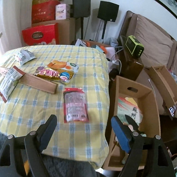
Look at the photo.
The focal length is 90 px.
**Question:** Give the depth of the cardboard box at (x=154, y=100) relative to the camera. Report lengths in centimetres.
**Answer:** I'd estimate 32.4 centimetres.

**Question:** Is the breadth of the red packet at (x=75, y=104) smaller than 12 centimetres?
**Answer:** Yes.

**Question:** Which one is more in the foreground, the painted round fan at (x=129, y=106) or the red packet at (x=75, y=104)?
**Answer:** The red packet sits closer.

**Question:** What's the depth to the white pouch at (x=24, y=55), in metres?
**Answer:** It's about 0.235 metres away.

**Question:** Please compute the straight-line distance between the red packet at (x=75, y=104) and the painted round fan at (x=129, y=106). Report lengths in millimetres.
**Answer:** About 358 millimetres.

